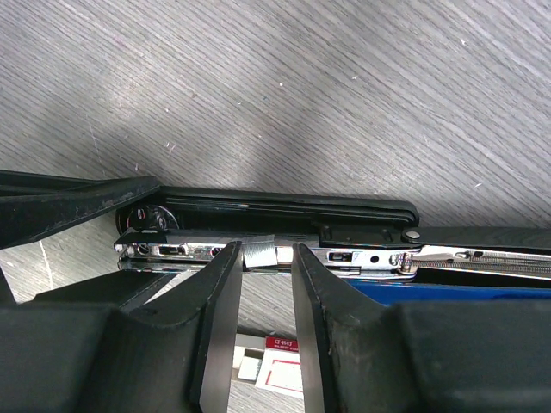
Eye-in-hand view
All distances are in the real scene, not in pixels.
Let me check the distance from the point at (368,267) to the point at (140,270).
4.2 in.
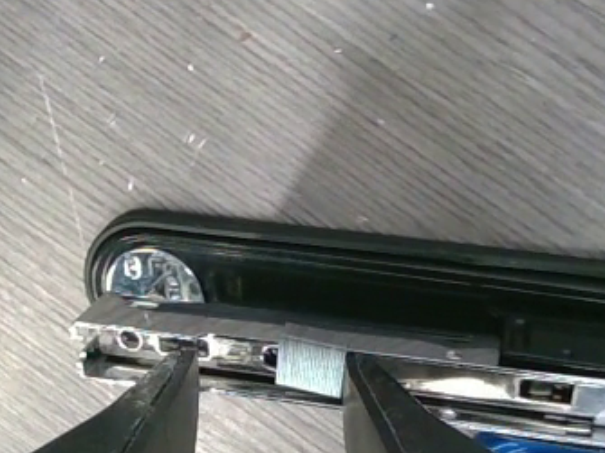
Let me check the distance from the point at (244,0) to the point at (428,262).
2.8 in.
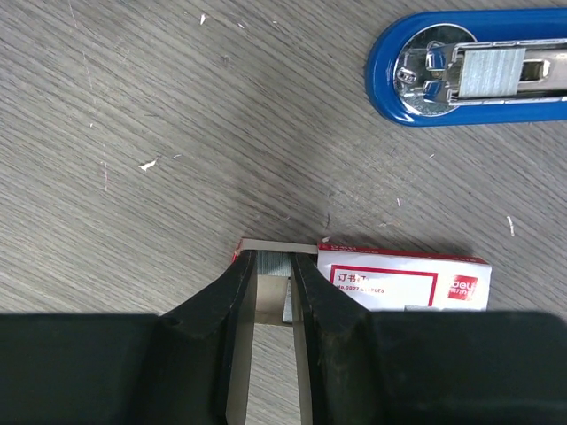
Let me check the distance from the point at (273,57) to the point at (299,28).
0.5 in.
